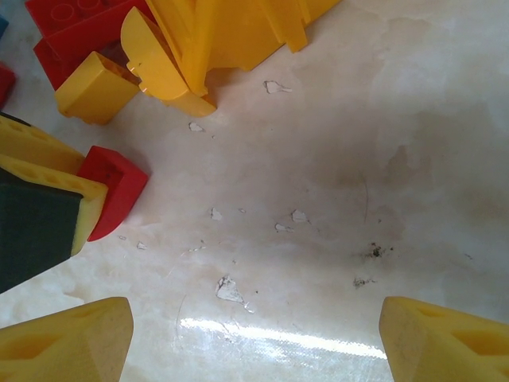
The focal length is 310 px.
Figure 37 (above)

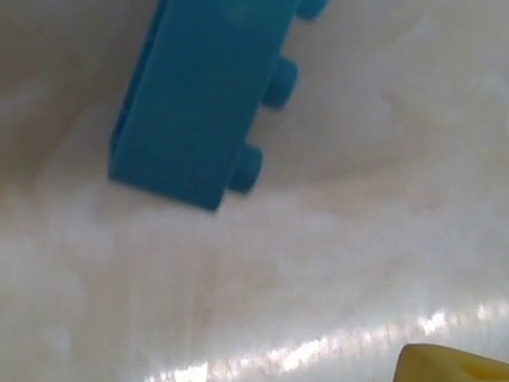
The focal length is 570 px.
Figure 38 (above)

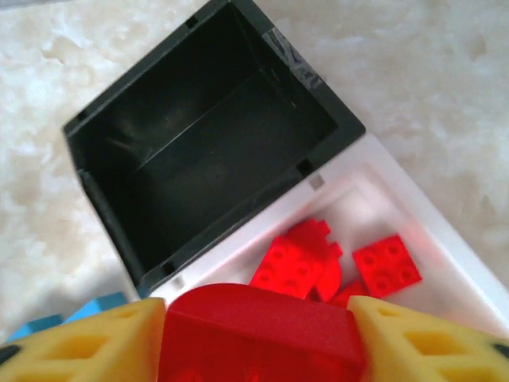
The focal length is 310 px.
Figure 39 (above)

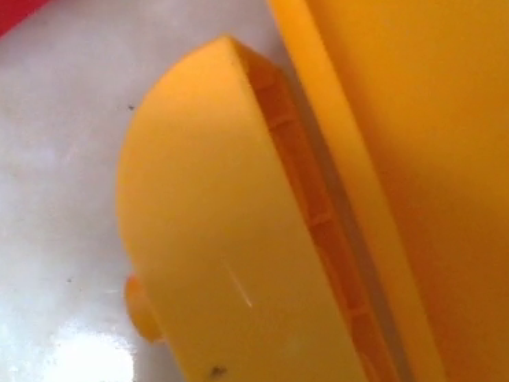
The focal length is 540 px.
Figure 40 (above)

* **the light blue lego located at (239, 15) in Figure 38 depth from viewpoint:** 3.4 inches.
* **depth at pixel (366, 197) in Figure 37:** 6.0 inches.
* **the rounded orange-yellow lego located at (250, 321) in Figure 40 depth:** 2.2 inches.
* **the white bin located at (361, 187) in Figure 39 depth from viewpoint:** 8.8 inches.
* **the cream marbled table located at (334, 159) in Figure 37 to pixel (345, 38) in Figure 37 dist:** 2.5 inches.
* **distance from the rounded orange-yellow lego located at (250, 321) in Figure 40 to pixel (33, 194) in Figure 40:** 2.1 inches.
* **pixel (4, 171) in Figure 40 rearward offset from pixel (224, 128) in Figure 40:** 1.6 inches.
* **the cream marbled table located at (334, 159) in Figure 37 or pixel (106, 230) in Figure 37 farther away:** Pixel (106, 230) in Figure 37.
